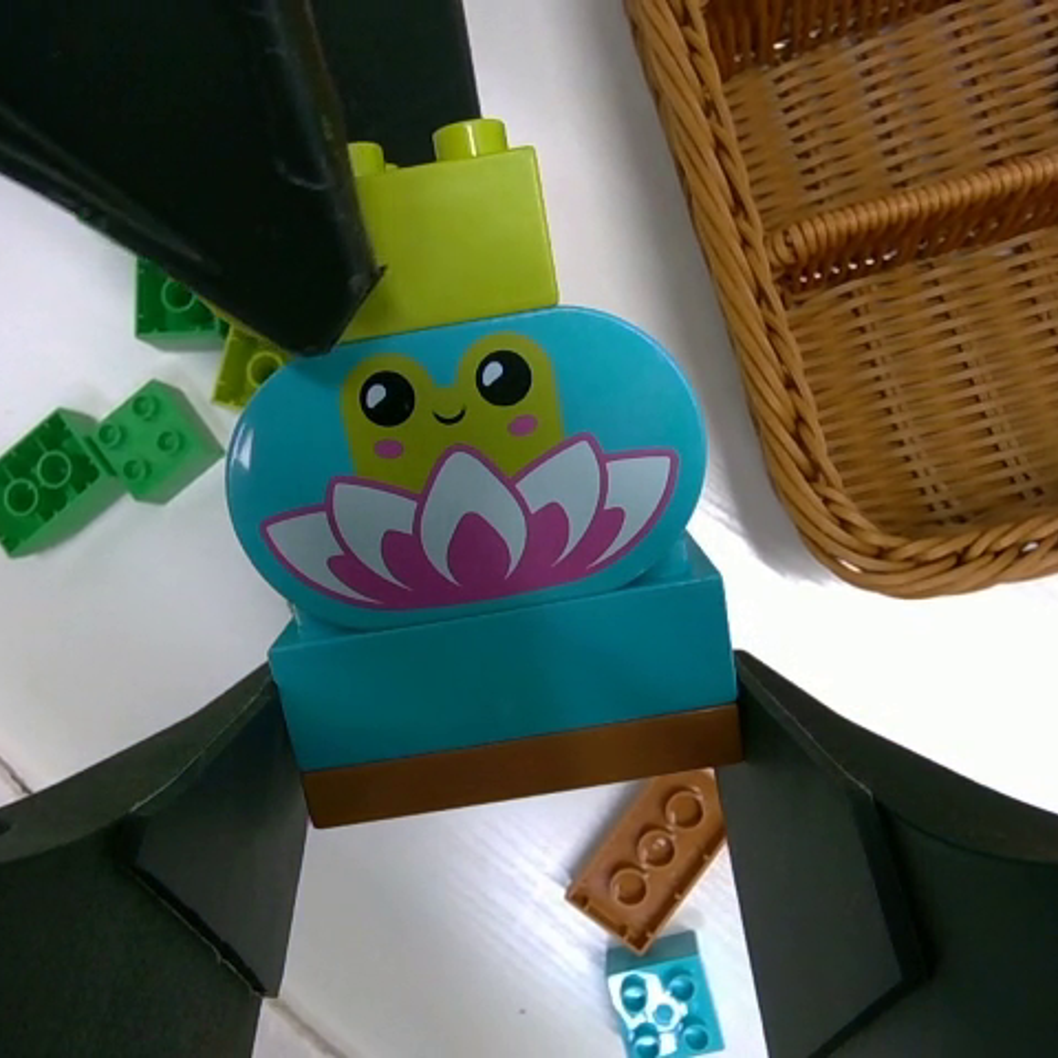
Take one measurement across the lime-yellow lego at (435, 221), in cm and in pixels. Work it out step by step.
Real size: about 1.9 cm
Endpoints: (426, 164), (452, 323)
Size in the image = sqrt((452 - 426)^2 + (323 - 164)^2) = 161 px
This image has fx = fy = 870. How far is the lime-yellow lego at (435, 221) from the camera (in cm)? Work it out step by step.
Depth = focal length * real size / size in the image = 870 * 1.9 / 161 = 10.3 cm
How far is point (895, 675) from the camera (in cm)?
29.0
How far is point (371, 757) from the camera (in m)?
0.122
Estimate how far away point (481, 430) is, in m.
0.111
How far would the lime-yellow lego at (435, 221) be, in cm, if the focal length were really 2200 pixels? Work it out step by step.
Depth = focal length * real size / size in the image = 2200 * 1.9 / 161 = 26.0 cm
